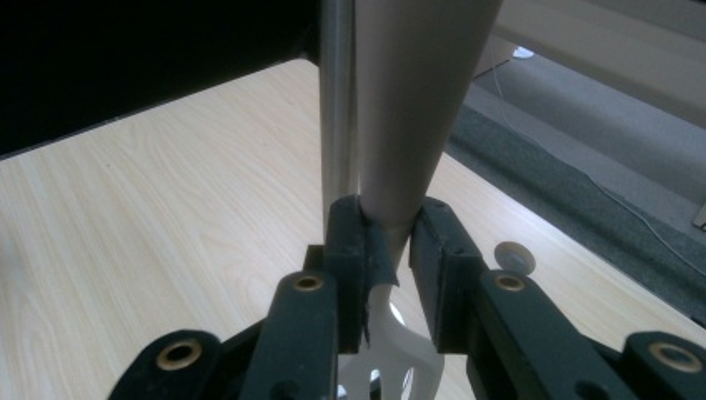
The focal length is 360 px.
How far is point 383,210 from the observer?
0.296 feet

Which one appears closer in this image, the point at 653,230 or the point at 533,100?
the point at 653,230

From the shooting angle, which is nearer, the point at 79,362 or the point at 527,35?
the point at 79,362

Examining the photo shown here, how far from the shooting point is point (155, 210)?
1.475ft

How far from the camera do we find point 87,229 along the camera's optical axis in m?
0.425

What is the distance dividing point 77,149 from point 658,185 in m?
1.999

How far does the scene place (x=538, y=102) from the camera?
6.221 feet

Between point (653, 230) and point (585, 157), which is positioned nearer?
point (653, 230)

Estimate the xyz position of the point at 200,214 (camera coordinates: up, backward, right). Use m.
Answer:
(-0.018, -0.451, -0.189)

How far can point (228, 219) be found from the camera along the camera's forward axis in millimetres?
449

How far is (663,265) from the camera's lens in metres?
1.284

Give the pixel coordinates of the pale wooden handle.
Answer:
(417, 100)

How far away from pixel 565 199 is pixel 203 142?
4.700 feet

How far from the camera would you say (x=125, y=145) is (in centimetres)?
52.3

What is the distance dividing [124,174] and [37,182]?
105 mm

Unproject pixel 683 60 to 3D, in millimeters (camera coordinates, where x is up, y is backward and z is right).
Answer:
(462, -1200, 1103)

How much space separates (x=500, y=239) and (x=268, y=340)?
1.487 feet

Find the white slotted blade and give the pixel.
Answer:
[392, 350]

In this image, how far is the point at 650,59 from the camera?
126.0 cm
